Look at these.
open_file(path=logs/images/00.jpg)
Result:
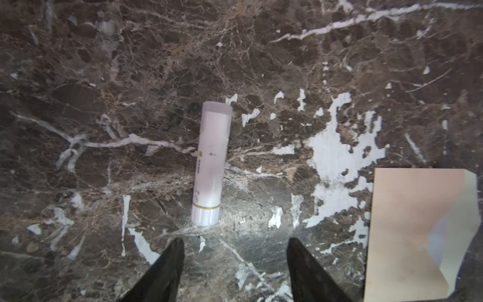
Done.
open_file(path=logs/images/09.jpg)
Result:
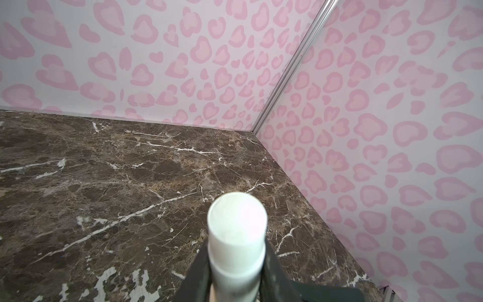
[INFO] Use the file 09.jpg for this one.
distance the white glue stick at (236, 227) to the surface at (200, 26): 56.5 cm.
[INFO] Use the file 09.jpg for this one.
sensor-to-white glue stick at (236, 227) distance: 6.2 cm.
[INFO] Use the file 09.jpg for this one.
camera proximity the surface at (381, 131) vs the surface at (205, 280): The surface at (205, 280).
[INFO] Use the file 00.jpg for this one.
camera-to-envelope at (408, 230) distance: 21.3 cm.
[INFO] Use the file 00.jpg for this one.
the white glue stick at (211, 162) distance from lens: 13.7 cm.
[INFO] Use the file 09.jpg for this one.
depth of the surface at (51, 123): 38.9 cm.
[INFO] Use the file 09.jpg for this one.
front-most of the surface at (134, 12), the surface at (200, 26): The surface at (134, 12).
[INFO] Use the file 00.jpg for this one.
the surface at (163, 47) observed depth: 14.3 cm.
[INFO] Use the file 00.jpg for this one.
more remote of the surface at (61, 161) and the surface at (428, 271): The surface at (428, 271).
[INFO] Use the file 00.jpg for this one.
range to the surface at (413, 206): 20.9 cm.
